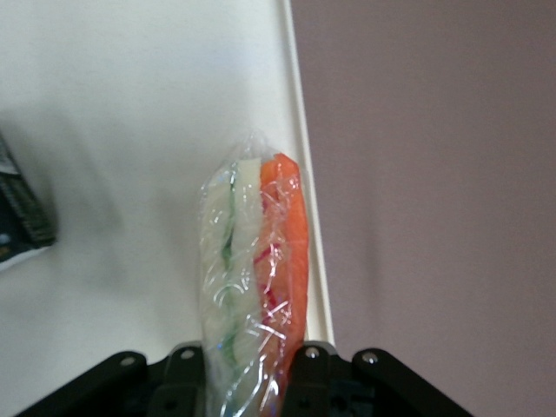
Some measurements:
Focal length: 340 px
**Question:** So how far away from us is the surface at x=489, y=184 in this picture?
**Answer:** 8.8 inches.

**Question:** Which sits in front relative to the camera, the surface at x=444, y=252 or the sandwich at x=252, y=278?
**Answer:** The sandwich at x=252, y=278.

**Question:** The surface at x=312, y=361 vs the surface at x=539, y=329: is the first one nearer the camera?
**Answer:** Yes.

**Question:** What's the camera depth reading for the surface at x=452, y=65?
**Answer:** 8.5 inches.

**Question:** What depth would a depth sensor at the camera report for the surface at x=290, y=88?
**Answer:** 7.8 inches.

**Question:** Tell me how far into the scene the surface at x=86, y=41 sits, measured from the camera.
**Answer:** 7.0 inches.

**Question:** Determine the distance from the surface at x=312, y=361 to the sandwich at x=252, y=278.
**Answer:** 1.3 inches.

